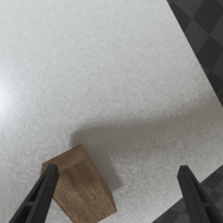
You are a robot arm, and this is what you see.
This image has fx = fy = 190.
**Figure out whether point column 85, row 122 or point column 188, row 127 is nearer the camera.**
Point column 85, row 122.

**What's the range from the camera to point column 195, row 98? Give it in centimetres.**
Around 17.3 cm.

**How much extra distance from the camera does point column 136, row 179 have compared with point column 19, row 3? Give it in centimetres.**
Around 7.4 cm.

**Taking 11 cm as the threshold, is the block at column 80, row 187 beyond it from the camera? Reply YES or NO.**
YES.

